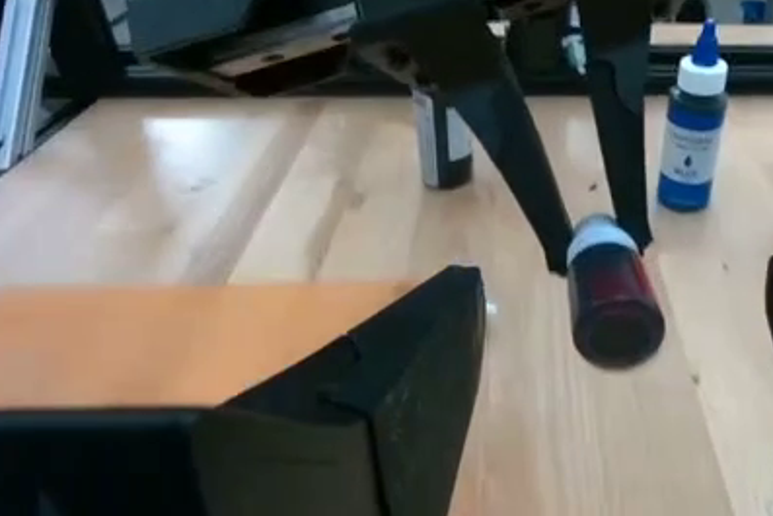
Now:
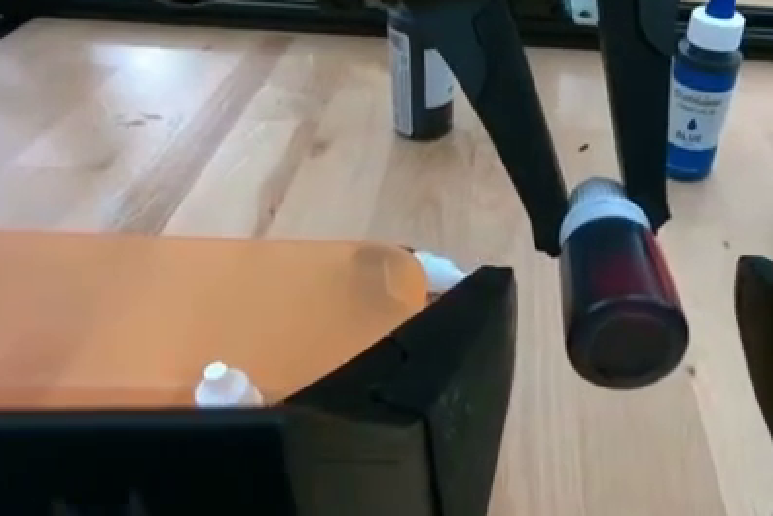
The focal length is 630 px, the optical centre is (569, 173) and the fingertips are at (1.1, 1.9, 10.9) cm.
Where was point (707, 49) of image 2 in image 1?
[695, 94]
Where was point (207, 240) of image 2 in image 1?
[267, 287]
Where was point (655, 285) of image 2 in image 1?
[638, 290]
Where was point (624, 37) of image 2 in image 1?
[606, 105]
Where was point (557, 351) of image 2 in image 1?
[573, 358]
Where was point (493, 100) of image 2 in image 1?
[509, 159]
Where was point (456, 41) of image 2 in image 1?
[479, 116]
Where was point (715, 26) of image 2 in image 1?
[700, 73]
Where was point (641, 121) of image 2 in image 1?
[624, 168]
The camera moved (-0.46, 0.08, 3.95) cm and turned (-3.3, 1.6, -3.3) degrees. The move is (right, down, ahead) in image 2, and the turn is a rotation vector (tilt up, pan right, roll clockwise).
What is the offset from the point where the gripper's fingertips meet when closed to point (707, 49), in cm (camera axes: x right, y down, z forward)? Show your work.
Match in image 1: (695, 94)
Lens distortion: small
Without the rotation = (695, 94) rotated by (3.3, -1.6, 3.3) degrees = (683, 64)
Parallax in x = 683 − 707 = -24 px
Pixels from centre = 683 − 569 = 114 px
Depth = (focal length × move right − pixels from centre × move ahead) ÷ parallax = (630 × (-0.46) − 114 × 3.95) ÷ (-24) = (-289.8 − 450.3) ÷ (-24) = -740.1 ÷ (-24) = 30.8 cm
Right of the camera = (x − centre x) × depth ÷ focal length = (707 − 569) × 30.8 ÷ 630 = 6.7 cm
Down from the camera = (y − centre y) × depth ÷ focal length = (49 − 173) × 30.8 ÷ 630 = -6.1 cm
Offset = (right, down, depth) − fingertips = (6.7, -6.1, 30.8) − (1.1, 1.9, 10.9) = (5.6, -8.0, 19.9) cm
Between the fingers? no
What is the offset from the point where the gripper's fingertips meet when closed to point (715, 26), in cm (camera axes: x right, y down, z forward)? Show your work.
Match in image 1: (700, 73)
Lens distortion: small
Without the rotation = (700, 73) rotated by (3.3, -1.6, 3.3) degrees = (690, 43)
Parallax in x = 690 − 715 = -25 px
Pixels from centre = 690 − 569 = 121 px
Depth = (focal length × move right − pixels from centre × move ahead) ÷ parallax = (630 × (-0.46) − 121 × 3.95) ÷ (-25) = (-289.8 − 477.95) ÷ (-25) = -767.75 ÷ (-25) = 30.7 cm
Right of the camera = (x − centre x) × depth ÷ focal length = (715 − 569) × 30.7 ÷ 630 = 7.1 cm
Down from the camera = (y − centre y) × depth ÷ focal length = (26 − 173) × 30.7 ÷ 630 = -7.2 cm
Offset = (right, down, depth) − fingertips = (7.1, -7.2, 30.7) − (1.1, 1.9, 10.9) = (6.0, -9.1, 19.8) cm
Between the fingers? no
